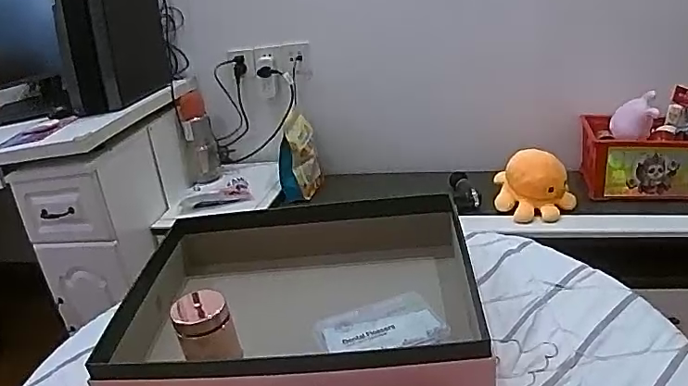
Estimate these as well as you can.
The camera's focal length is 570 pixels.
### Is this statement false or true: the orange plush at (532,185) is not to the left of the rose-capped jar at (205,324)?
true

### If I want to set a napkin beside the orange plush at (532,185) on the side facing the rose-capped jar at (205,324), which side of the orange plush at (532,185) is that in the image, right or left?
left

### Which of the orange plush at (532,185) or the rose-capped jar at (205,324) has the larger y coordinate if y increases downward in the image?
the rose-capped jar

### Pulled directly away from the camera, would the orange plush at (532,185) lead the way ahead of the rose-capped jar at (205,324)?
yes

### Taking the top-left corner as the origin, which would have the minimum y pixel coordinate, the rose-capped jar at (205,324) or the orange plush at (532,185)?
the orange plush

